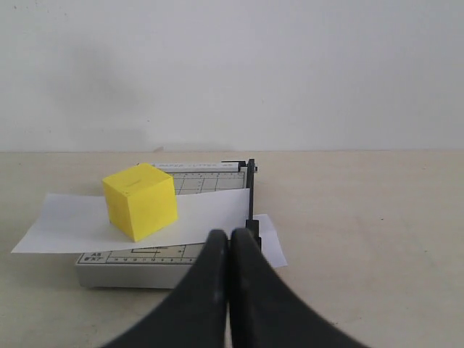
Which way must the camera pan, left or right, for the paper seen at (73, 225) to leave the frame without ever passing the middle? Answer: Right
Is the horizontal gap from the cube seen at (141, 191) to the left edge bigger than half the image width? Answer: No
